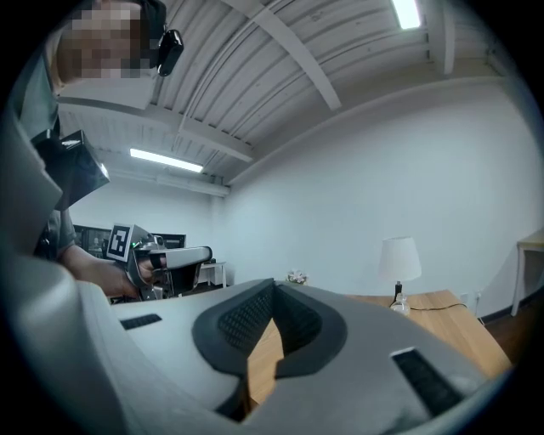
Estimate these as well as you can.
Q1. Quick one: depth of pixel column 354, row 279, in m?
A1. Maybe 1.105 m.

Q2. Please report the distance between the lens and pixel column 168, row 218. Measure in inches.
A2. Somewhere near 104.7 in.

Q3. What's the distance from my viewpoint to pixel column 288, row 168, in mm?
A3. It's roughly 1846 mm from the lens.

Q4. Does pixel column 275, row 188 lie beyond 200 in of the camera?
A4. nope

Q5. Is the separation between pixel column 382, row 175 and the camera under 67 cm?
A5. nope

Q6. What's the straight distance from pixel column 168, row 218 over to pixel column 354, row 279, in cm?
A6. About 378.2 cm.

